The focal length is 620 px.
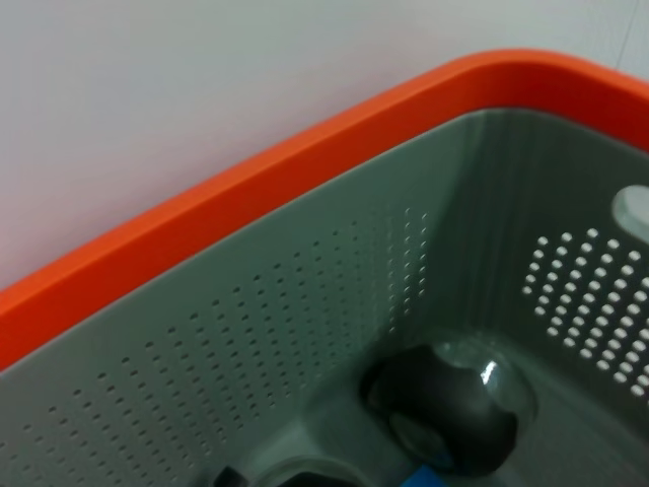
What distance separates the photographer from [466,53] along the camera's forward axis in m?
0.296

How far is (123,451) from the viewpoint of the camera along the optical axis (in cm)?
26.4

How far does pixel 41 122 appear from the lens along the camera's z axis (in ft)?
0.639

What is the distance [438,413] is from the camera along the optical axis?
286 mm

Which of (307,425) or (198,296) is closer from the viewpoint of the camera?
(198,296)

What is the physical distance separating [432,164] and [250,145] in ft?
0.272

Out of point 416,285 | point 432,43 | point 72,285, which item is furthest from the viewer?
point 416,285

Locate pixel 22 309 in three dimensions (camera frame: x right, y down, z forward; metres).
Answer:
(-0.091, 0.019, 0.192)

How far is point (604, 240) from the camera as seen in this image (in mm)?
277

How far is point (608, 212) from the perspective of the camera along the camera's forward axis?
0.877 ft

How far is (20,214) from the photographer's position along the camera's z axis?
0.210 m

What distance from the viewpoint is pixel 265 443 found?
341 millimetres

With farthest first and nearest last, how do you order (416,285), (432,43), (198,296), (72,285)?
(416,285), (432,43), (198,296), (72,285)

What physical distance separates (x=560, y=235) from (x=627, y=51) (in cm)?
16.9

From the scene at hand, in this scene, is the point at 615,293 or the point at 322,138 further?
the point at 615,293

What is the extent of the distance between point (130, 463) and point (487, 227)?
20.2 centimetres

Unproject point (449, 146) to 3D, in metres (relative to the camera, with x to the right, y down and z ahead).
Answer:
(0.059, -0.045, 0.277)

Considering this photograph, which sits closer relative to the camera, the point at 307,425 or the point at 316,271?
the point at 316,271

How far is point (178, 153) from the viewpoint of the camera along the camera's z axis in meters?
0.232

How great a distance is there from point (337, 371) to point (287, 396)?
33 mm

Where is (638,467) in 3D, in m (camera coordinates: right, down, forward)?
(0.163, 0.112, 0.318)

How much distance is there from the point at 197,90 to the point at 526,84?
0.133 metres

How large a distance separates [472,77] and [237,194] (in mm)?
110
